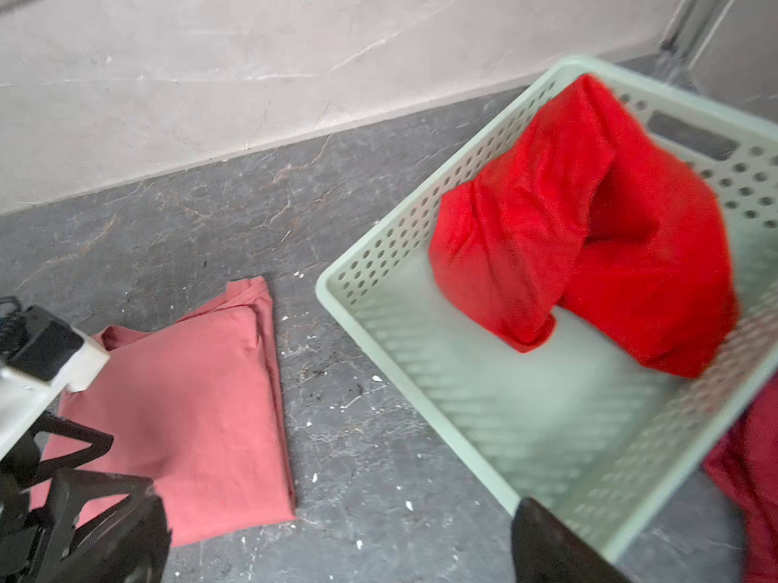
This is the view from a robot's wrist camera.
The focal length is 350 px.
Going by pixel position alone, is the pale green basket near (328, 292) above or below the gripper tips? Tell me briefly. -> The pale green basket near (328, 292) appears above the gripper tips in the frame.
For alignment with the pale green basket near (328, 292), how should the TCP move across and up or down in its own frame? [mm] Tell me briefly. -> You'd move 9 millimetres left and 33 millimetres down.
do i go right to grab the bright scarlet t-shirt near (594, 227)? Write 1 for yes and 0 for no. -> 1
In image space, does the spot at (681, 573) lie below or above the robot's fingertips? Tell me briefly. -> In the camera image, the spot at (681, 573) is below the robot's fingertips.
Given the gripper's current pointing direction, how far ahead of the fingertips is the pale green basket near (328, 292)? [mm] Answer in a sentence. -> To be level with the pale green basket near (328, 292), the gripper must still advance 212 millimetres.
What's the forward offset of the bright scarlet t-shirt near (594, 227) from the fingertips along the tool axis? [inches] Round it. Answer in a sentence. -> Ignoring sideways offset, the bright scarlet t-shirt near (594, 227) is ahead of the fingertips along the gripper's pointing direction by 8 inches.
